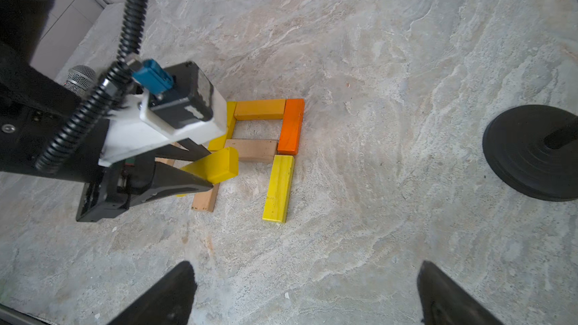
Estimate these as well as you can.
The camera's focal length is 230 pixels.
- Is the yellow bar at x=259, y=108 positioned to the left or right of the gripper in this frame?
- left
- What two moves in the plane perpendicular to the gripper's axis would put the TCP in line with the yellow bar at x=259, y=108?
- left 8 cm and down 4 cm
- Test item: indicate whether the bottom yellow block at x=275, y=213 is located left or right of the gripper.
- left
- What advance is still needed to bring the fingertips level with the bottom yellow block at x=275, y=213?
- 17 cm
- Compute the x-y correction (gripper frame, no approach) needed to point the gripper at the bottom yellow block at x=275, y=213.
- left 4 cm and down 13 cm
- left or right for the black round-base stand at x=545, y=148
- right
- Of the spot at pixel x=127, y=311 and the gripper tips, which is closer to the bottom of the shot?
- the spot at pixel x=127, y=311
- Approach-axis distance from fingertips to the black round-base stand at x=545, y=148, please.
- 18 cm
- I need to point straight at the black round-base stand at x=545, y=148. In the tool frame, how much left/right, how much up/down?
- right 28 cm and down 4 cm
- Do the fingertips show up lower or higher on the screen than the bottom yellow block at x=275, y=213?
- lower
